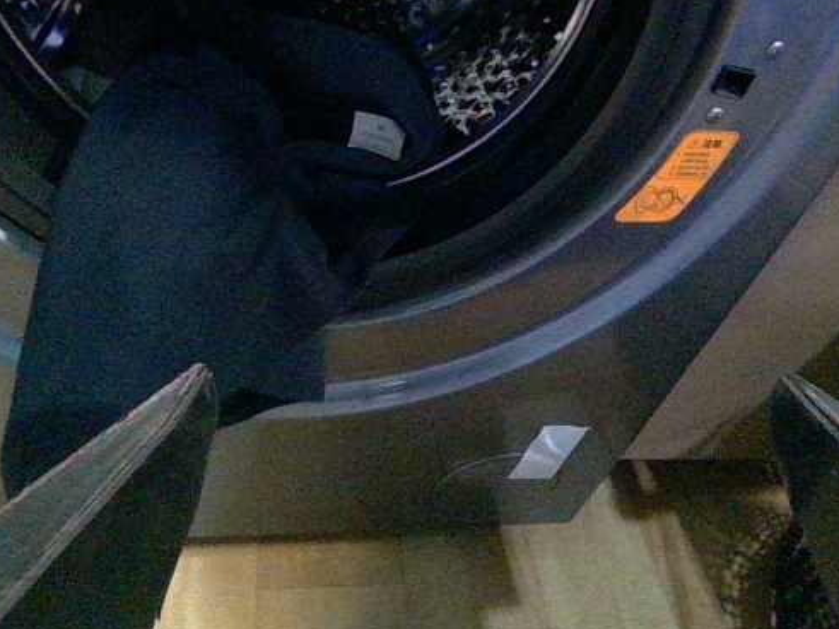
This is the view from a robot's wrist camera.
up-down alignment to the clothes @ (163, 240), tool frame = 9.2 centimetres down
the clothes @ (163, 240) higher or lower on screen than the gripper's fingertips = higher
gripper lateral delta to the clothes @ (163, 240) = 13.8 centimetres to the left
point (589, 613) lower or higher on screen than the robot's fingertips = lower
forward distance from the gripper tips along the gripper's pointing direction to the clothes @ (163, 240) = 22.1 centimetres
